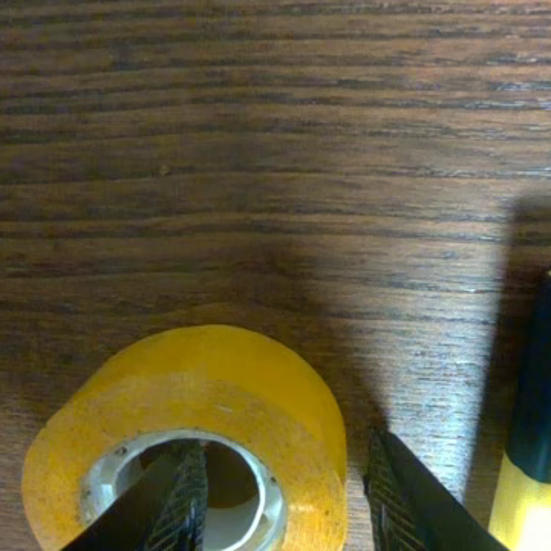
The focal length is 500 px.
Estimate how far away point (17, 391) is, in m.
0.102
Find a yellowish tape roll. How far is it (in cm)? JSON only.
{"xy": [210, 383], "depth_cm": 7.3}
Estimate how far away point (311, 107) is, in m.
0.079
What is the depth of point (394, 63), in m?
0.077
